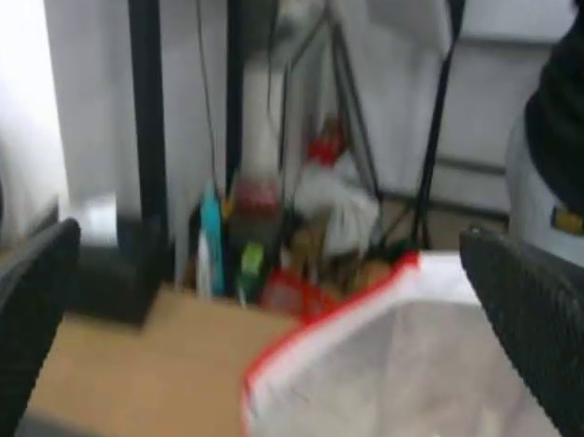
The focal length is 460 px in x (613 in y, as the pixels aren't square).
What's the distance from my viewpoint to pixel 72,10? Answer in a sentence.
The distance from the camera to pixel 72,10 comes out to 27.1 inches.
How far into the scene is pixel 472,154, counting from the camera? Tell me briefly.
Pixel 472,154 is at a depth of 108.8 inches.
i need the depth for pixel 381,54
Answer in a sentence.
In this image, the depth of pixel 381,54 is roughly 110.9 inches.
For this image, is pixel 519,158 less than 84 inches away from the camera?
Yes.
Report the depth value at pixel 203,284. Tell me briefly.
By my estimate, pixel 203,284 is 39.5 inches from the camera.
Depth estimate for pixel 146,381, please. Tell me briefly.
Pixel 146,381 appears at a camera distance of 24.2 inches.
